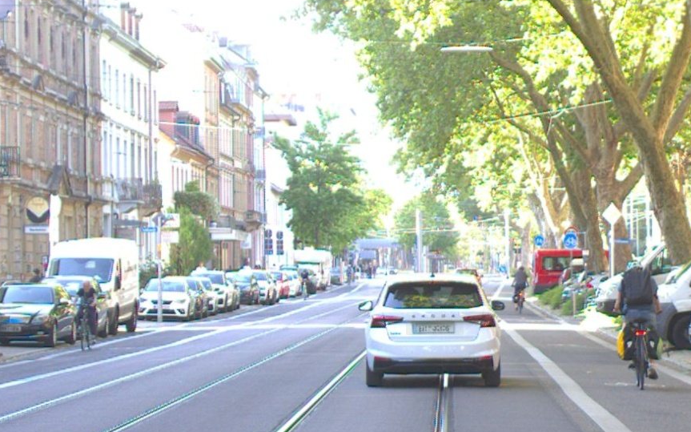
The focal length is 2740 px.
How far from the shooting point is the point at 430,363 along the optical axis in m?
33.7

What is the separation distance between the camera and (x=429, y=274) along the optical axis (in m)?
34.2

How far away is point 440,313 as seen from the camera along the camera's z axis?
110ft

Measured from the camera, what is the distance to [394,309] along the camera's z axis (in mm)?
33945

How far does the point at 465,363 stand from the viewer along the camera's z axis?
33787mm
